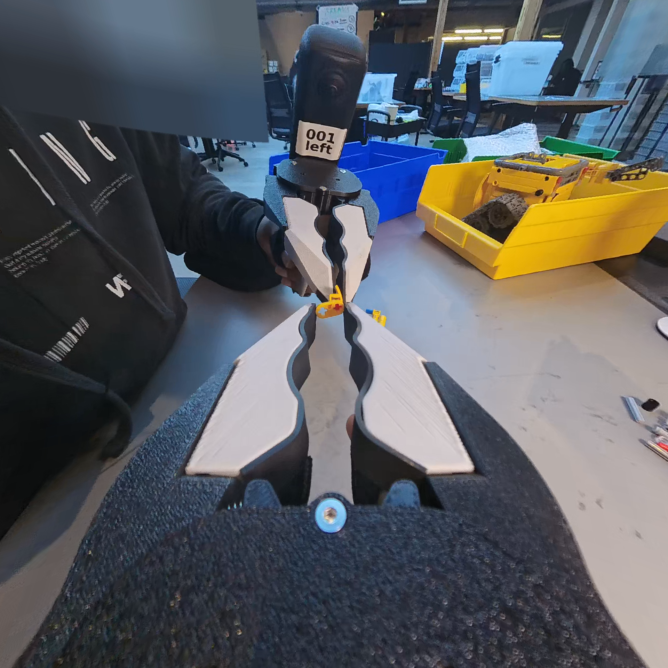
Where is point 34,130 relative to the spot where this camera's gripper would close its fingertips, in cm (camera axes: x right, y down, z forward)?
(-20.3, -12.3, 3.7)

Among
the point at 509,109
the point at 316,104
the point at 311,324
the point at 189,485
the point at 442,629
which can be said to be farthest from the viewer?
the point at 509,109

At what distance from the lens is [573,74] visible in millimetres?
4245

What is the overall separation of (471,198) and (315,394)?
47.4 centimetres

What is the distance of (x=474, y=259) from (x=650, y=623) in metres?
0.367

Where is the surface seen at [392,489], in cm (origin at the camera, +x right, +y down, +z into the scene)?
(1.2, 3.3, 5.9)

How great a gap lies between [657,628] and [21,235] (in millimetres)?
404

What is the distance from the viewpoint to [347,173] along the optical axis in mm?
249

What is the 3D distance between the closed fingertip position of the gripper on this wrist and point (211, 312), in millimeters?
238

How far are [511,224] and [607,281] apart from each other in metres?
0.144

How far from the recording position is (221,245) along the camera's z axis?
37.2 cm

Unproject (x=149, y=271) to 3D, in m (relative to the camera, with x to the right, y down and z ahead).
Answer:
(-0.180, -0.061, 0.273)

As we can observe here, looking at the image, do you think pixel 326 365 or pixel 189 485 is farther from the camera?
pixel 326 365

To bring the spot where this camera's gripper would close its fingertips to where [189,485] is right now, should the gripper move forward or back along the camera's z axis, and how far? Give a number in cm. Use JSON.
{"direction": "back", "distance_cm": 9.3}

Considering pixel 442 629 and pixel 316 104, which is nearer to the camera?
pixel 442 629

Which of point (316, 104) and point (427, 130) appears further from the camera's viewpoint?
point (427, 130)

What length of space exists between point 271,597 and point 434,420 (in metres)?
0.051

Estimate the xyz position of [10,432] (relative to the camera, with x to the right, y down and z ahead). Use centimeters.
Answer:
(-18.4, 5.6, 16.0)

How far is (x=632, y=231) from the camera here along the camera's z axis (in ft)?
1.268

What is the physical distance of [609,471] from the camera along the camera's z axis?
193 millimetres

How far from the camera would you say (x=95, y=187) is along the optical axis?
23.1 cm

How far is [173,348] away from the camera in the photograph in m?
0.294

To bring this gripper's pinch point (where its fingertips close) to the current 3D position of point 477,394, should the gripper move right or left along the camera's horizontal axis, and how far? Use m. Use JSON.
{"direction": "right", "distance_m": 0.125}

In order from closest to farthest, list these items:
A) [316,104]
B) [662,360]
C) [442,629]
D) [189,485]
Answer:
[442,629] → [189,485] → [316,104] → [662,360]

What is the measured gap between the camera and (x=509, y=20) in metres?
4.901

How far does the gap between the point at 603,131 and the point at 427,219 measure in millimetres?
6028

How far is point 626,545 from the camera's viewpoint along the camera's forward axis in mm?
163
